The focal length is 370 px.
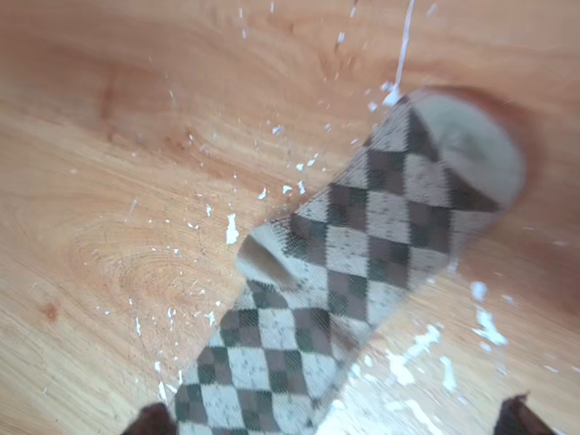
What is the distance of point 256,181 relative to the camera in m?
0.273

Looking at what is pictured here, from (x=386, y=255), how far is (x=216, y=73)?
0.622 ft

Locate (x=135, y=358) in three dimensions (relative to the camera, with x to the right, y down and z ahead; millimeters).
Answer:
(-111, 96, 295)

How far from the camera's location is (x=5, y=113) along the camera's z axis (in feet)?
1.300

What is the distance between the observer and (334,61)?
0.856 feet

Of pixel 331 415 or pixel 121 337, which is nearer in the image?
pixel 331 415

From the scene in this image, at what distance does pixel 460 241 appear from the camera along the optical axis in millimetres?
207

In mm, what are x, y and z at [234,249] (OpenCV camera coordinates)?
(-38, 21, 273)

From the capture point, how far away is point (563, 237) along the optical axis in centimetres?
19.0

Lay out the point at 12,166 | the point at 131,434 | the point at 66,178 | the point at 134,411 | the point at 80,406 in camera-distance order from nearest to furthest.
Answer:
the point at 131,434
the point at 134,411
the point at 80,406
the point at 66,178
the point at 12,166

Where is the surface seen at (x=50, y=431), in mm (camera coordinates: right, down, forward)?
(-180, 153, 317)

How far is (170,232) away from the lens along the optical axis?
0.976ft

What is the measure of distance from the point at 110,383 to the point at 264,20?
0.920 feet

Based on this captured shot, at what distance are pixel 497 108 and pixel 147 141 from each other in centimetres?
26.3

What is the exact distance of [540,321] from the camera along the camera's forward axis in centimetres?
18.9

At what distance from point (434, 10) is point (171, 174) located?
0.221 metres

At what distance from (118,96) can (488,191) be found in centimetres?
30.4

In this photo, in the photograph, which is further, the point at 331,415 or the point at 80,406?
the point at 80,406

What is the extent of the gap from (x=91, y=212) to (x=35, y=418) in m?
0.156

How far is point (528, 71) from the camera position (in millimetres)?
207

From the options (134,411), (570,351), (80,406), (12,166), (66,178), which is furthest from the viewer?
(12,166)

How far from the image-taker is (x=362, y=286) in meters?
0.225
